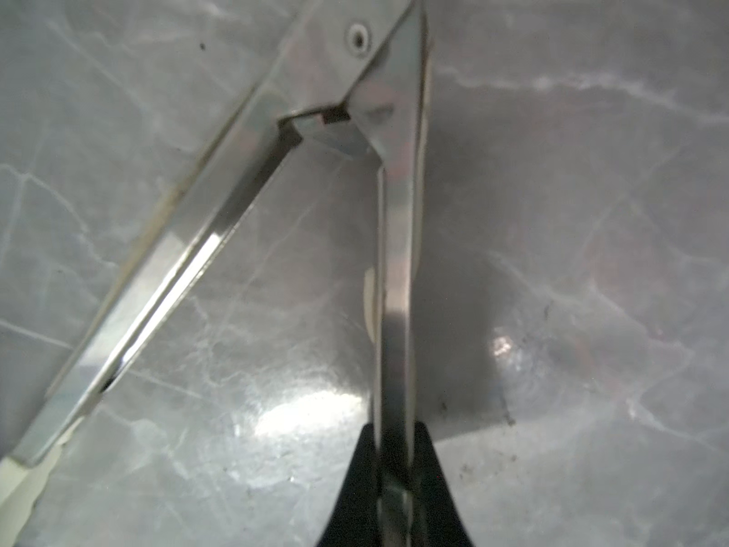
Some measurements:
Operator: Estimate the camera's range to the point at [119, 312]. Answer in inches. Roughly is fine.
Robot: ~4 in
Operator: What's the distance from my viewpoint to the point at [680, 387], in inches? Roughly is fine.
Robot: ~3 in
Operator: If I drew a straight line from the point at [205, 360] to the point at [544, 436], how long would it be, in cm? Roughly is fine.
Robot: ~11 cm
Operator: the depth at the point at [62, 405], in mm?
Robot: ~111 mm
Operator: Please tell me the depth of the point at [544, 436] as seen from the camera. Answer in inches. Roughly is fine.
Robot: ~4 in
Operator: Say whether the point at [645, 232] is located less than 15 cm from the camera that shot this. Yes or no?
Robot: yes
